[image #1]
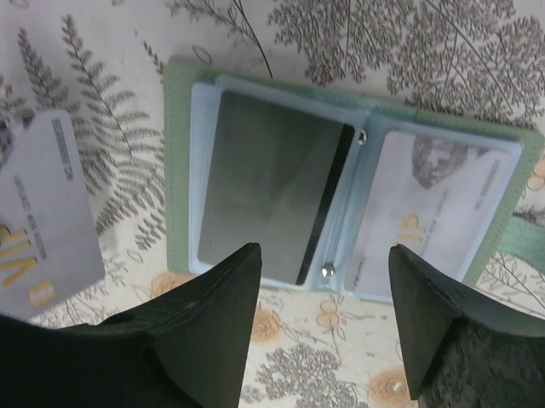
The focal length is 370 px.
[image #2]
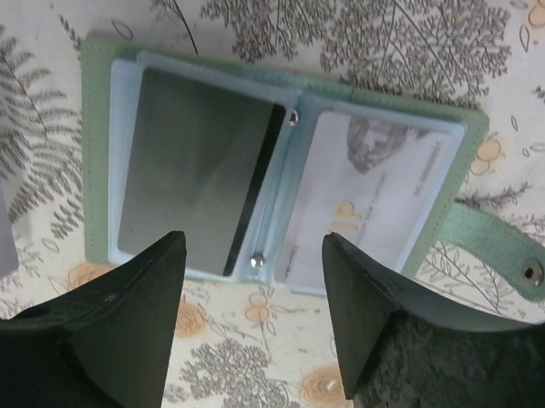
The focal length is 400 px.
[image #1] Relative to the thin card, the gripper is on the left.
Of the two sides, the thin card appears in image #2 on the right.
